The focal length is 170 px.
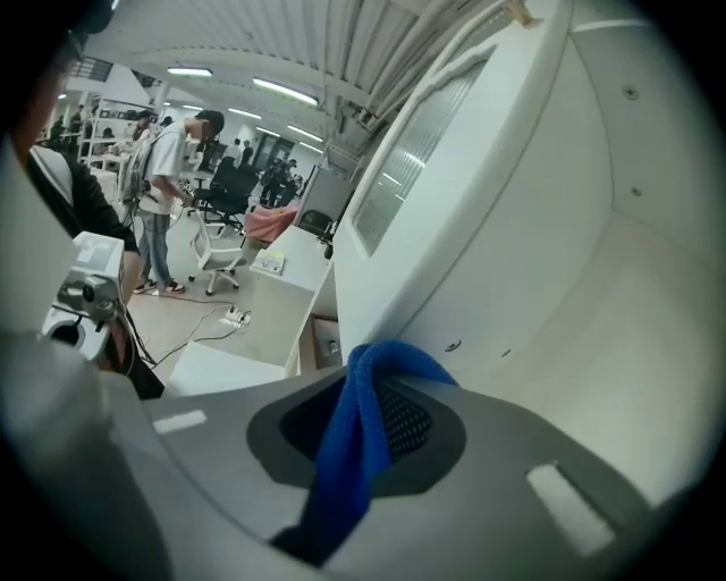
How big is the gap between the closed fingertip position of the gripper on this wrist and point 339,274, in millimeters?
121

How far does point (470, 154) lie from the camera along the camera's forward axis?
6.5 cm

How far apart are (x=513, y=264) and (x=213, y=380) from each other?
2.429 feet

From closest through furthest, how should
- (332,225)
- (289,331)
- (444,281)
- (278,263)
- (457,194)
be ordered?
(457,194), (444,281), (278,263), (289,331), (332,225)

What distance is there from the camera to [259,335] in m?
1.278

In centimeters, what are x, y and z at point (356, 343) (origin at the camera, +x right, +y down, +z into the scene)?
(-0.4, 4.2, 12.2)

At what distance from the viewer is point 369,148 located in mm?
2613

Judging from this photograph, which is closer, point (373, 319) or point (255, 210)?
point (373, 319)

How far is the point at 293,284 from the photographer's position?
42.67 inches

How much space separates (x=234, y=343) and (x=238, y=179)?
2832 millimetres

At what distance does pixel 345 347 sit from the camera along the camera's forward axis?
0.437 ft

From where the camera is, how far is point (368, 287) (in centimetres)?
13.4

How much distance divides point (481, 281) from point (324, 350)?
0.971ft

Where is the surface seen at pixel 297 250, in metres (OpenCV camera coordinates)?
(-0.594, -0.325, 1.499)

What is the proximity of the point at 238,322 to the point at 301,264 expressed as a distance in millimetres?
1077

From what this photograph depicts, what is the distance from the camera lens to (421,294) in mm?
92

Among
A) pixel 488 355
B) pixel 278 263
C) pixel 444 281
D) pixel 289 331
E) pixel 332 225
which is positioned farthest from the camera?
pixel 332 225

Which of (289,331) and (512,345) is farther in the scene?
(289,331)

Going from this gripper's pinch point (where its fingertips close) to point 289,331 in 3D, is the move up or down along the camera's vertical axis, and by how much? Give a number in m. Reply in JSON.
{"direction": "down", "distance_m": 0.320}

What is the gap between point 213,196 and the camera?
2303 millimetres

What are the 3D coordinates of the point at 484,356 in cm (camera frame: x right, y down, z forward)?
(13.4, 7.8, 15.6)

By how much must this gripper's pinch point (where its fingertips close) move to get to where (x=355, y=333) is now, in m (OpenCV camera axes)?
(0.002, -0.017, 0.022)

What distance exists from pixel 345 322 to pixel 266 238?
9.483 feet

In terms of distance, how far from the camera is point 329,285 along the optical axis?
39.2cm

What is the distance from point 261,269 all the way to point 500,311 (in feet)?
3.901

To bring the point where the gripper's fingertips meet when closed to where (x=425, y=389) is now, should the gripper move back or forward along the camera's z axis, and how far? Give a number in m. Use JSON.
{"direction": "back", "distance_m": 0.035}
